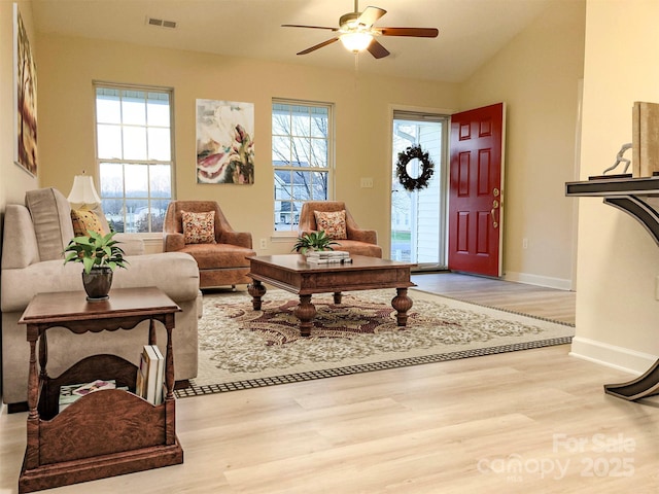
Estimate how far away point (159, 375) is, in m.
1.861
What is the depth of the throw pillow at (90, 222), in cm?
338.1
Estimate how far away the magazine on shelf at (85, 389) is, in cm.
191.1
